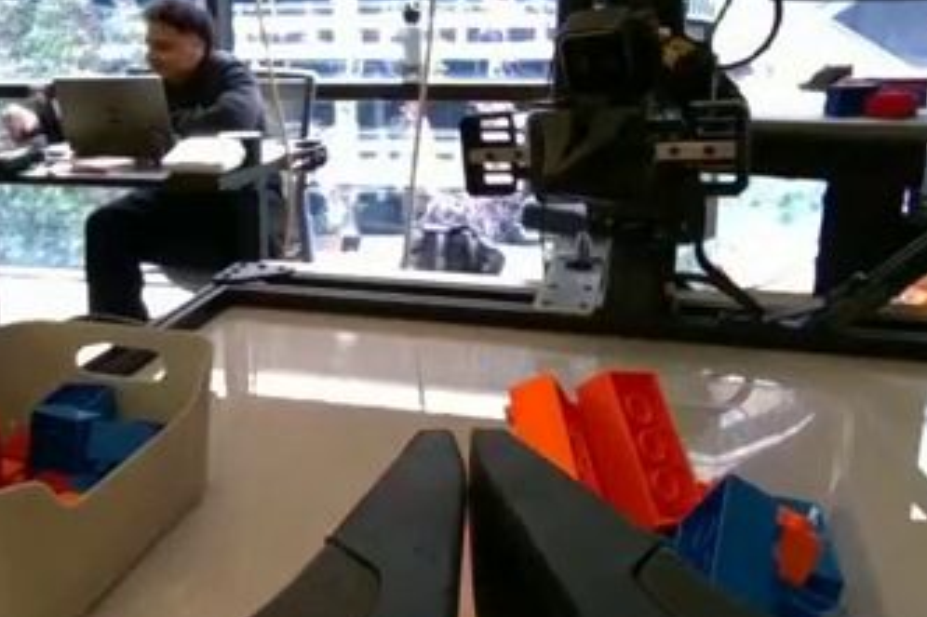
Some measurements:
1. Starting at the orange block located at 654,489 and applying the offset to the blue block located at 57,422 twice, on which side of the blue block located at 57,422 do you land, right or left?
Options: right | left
left
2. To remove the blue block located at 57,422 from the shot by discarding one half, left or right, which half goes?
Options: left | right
left
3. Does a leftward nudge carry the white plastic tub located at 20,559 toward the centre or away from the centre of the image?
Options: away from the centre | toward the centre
away from the centre
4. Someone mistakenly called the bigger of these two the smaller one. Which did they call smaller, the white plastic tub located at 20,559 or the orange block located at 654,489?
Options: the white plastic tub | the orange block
the white plastic tub
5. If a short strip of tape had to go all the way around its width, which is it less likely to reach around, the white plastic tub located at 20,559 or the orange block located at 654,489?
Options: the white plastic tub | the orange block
the white plastic tub
